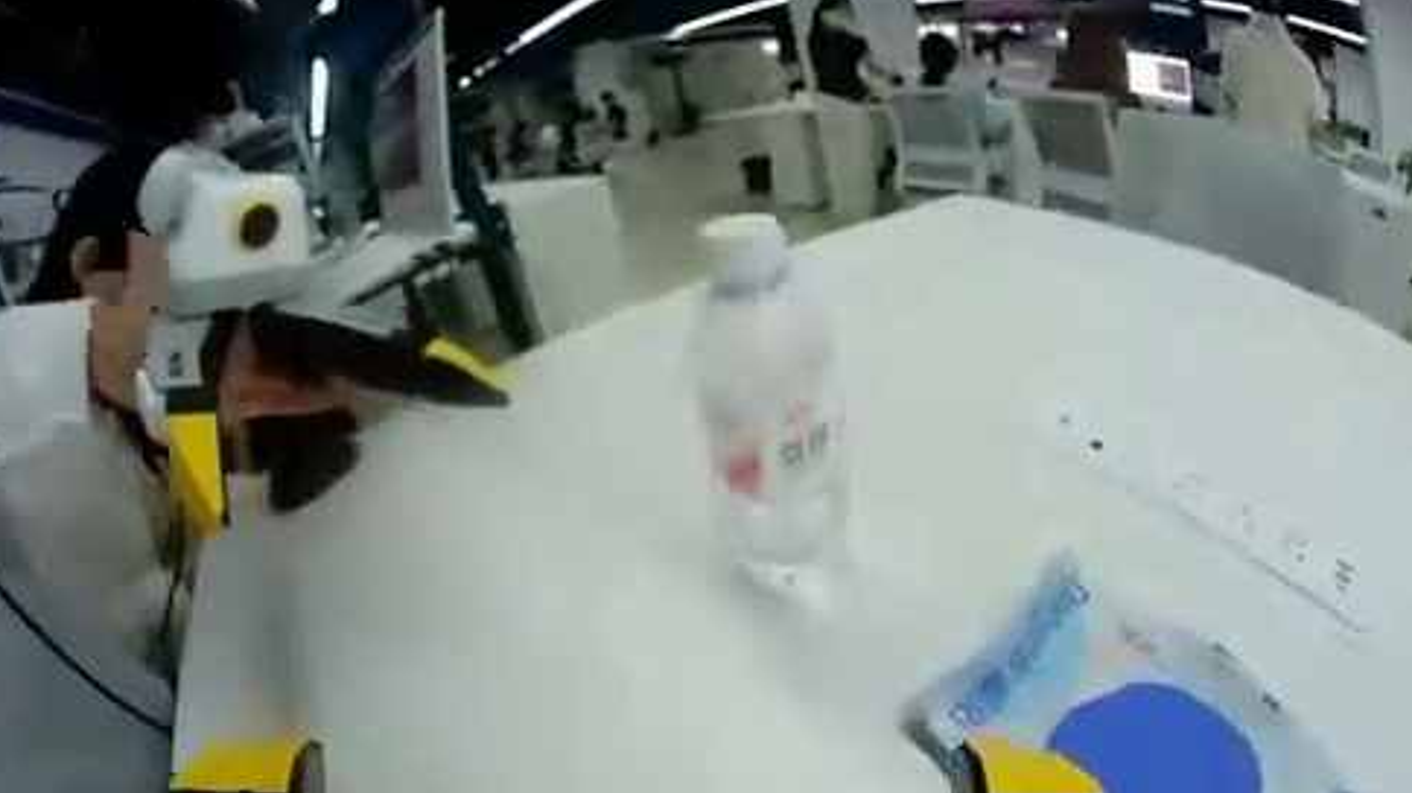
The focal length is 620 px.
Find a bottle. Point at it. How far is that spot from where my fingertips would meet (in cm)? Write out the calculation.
Where the fingertips would meet: at (674, 726), depth ≈ 12.8 cm
Bottle: at (768, 383), depth ≈ 22.9 cm
Ahead = object depth - fingertip depth = 22.9 - 12.8 = 10.1 cm
Right of the fingertips ≈ 4.4 cm
Down from the fingertips ≈ -9.0 cm
Straight-line distance = √(ahead² + right² + down²) = √(10.1² + 4.4² + (-9.0)²) = 14.2 cm
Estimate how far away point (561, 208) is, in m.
1.89
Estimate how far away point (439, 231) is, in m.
0.59
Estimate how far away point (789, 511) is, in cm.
26.1
